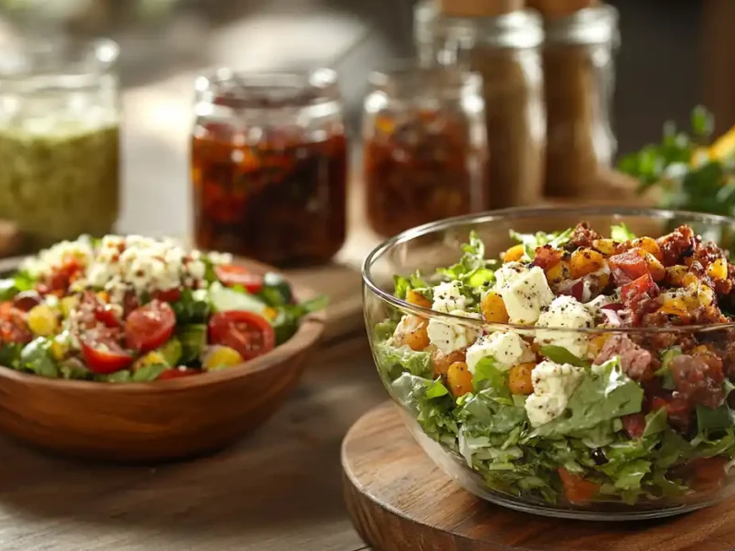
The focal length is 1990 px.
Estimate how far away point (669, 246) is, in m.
0.99
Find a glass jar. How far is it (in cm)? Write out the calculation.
Location: (45, 138)
Edge pixels: (42, 43), (49, 244)
Size in the image = √((49 − 42)² + (244 − 43)²) = 201 px
Physical size ≈ 13.6 cm
Distance = focal length × physical size ÷ size in the image = 1990 × 13.6 ÷ 201 = 134.6 cm
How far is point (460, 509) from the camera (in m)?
1.00
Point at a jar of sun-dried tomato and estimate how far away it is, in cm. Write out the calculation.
Location: (269, 165)
Edge pixels: (259, 75), (281, 266)
Size in the image = √((281 − 259)² + (266 − 75)²) = 192 px
Physical size ≈ 12.6 cm
Distance = focal length × physical size ÷ size in the image = 1990 × 12.6 ÷ 192 = 130.6 cm
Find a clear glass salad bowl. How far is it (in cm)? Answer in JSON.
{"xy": [605, 407], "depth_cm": 92.3}
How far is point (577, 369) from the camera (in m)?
0.93
